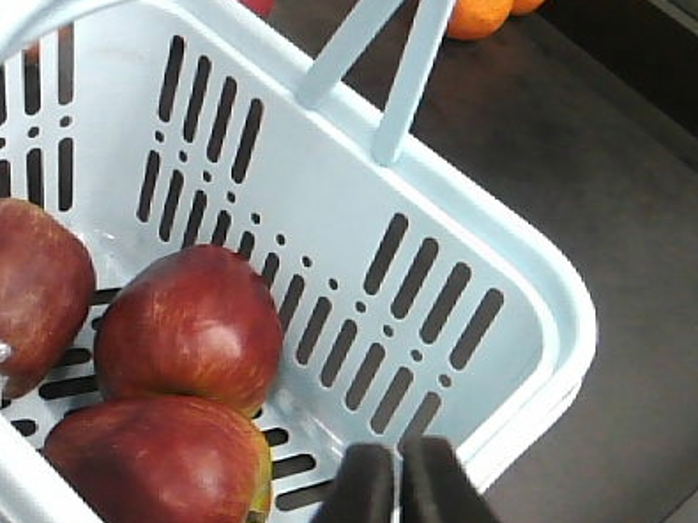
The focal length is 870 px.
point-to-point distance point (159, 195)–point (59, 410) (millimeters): 117
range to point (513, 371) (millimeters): 319
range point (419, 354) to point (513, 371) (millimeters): 68
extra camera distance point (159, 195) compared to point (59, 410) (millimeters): 58
